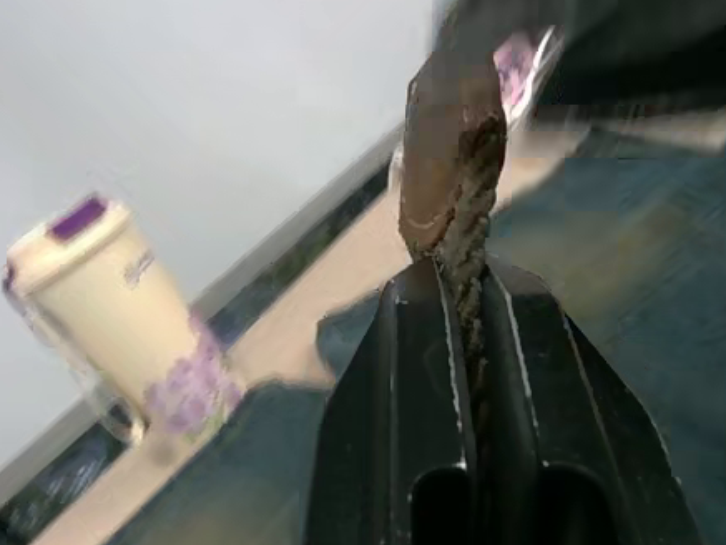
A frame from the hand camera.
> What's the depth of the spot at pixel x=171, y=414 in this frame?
0.457 m.
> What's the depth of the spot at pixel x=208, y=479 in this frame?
0.418 m.
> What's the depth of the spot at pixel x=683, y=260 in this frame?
0.326 m.
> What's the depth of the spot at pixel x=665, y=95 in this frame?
0.088 m.
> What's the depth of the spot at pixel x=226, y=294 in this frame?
0.787 m.
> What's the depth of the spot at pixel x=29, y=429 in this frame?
0.651 m.
